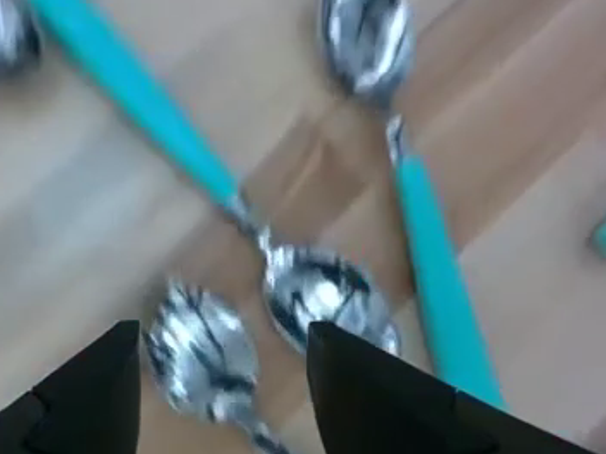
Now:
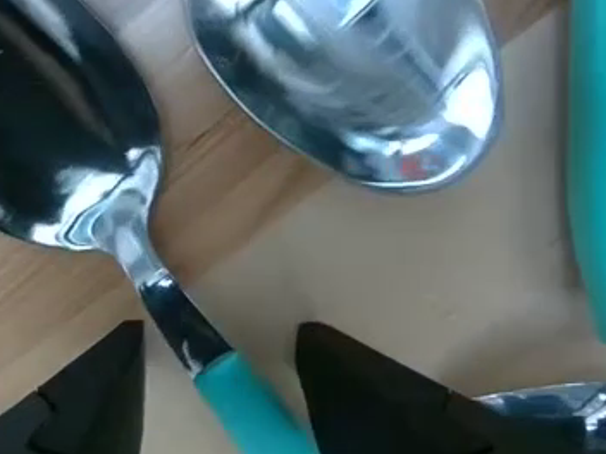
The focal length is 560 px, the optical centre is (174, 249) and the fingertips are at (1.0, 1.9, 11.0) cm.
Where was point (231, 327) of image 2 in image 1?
[301, 452]
